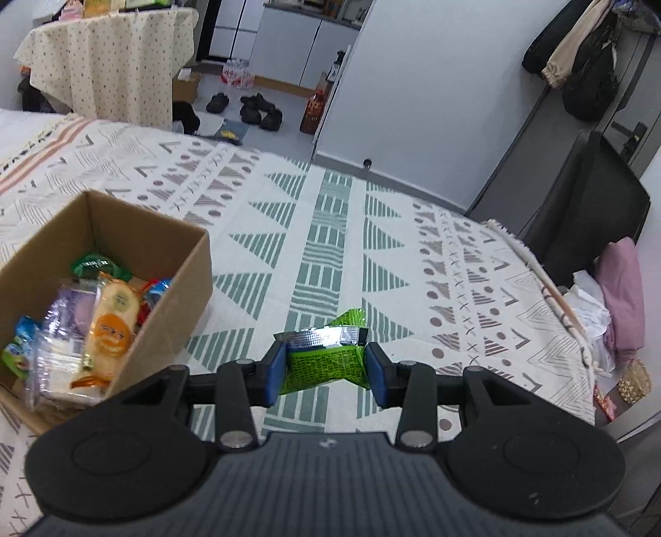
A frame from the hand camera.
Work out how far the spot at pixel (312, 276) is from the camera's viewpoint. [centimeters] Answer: approx. 37.7 cm
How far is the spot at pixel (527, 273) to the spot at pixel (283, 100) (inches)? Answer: approx. 87.1 in
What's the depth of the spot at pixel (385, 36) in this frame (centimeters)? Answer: approx. 102.6 cm
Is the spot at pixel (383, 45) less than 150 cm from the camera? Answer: yes
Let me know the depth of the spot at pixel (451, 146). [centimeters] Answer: approx. 136.6 cm
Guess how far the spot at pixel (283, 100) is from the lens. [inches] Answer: approx. 82.5 in
